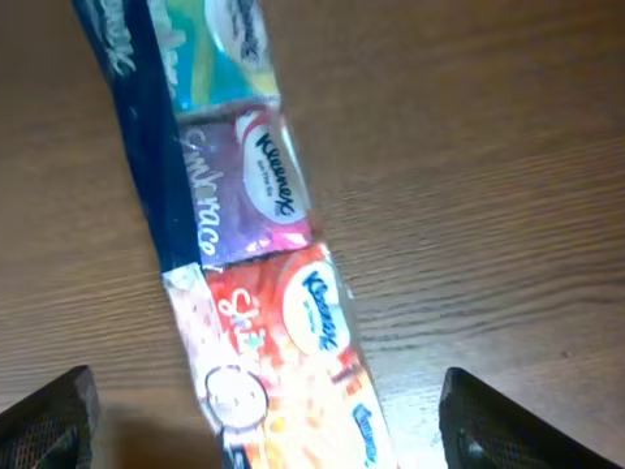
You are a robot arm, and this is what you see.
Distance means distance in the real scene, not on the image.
line length pixel (264,146) to pixel (194,258): 5 cm
3D dist pixel (126,220) to pixel (593,29): 25 cm
estimated depth of pixel (126,220): 21 cm
sensor-to-pixel (194,258) distance: 15 cm
distance from camera to pixel (264,146): 15 cm
